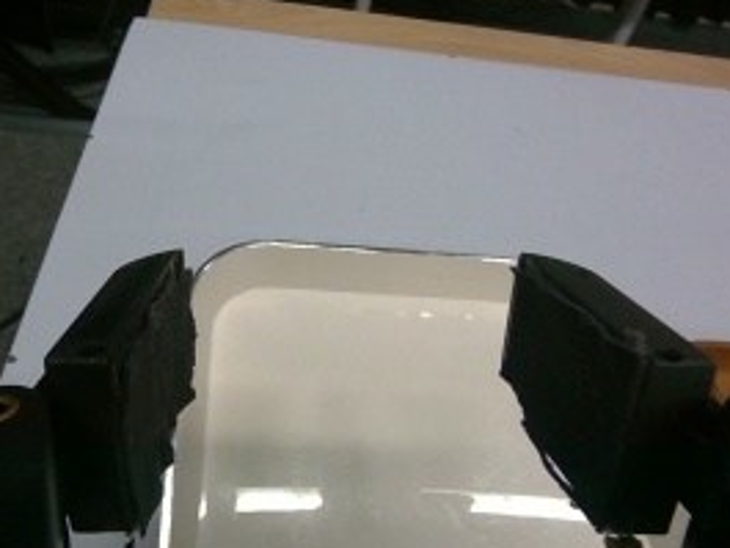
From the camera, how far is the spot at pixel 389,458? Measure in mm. About 189 millimeters
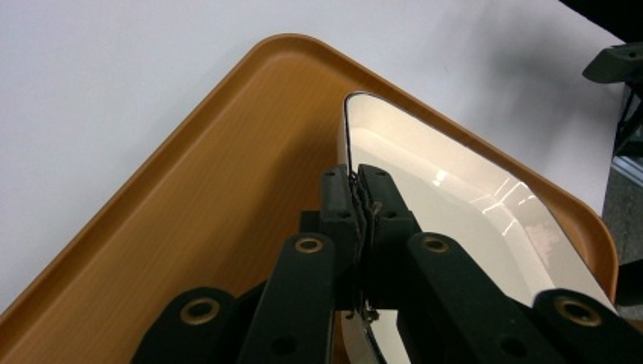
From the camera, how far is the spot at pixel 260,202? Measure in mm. About 182 millimeters
